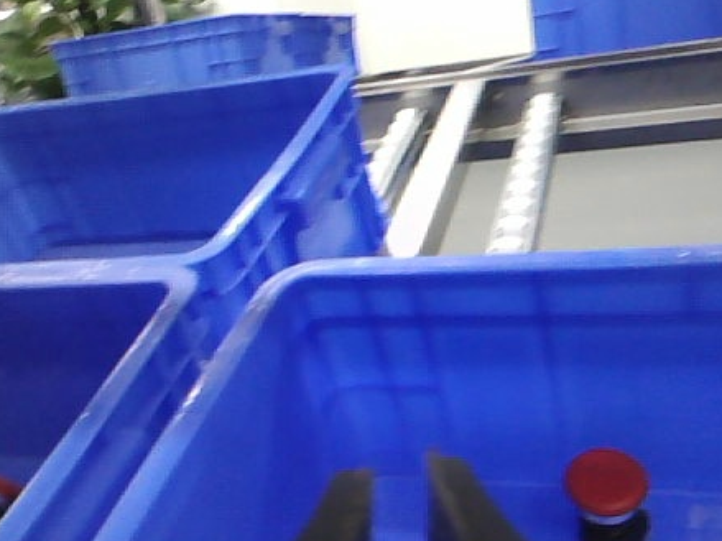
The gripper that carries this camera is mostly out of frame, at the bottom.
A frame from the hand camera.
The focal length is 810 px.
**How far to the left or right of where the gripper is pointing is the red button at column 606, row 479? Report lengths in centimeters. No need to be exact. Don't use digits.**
Ten centimetres to the right

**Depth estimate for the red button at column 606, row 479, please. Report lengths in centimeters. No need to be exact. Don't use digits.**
Thirty-nine centimetres

